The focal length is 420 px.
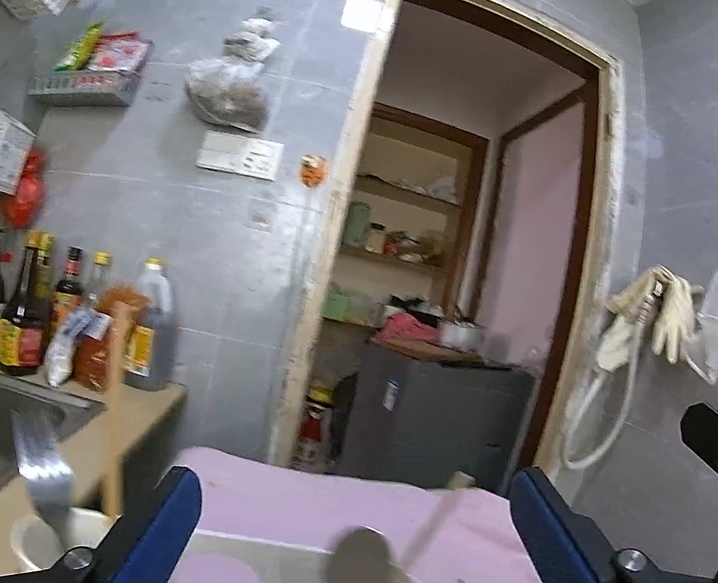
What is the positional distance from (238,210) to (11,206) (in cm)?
53.5

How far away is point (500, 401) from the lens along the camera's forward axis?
1.366 m

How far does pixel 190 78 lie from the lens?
2.396ft

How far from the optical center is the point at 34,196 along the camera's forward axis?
2.318 ft

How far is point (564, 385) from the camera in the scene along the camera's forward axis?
101.8 cm

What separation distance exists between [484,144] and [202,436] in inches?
84.40

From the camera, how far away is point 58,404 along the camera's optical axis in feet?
1.717

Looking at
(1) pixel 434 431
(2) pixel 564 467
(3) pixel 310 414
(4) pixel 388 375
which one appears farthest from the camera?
(3) pixel 310 414

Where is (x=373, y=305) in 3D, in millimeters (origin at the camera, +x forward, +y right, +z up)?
(2203, 79, -71)

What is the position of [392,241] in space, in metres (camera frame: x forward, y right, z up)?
(2.288, 0.186, 0.275)

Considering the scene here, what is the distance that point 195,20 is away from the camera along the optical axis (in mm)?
819

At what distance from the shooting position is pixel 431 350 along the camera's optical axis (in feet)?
4.717

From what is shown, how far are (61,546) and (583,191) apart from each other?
135.3 cm

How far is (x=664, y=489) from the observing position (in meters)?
0.691

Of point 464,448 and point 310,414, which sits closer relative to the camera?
point 464,448

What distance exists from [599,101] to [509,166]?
97.0cm

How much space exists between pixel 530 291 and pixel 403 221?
0.934m

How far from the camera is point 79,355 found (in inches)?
25.26

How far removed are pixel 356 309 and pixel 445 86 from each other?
1.398 m

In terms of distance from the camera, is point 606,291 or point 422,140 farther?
point 422,140

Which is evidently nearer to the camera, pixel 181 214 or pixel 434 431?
pixel 181 214

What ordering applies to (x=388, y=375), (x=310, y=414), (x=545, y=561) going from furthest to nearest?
1. (x=310, y=414)
2. (x=388, y=375)
3. (x=545, y=561)

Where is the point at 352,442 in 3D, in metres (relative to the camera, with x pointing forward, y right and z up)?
(1.623, -0.027, -0.615)
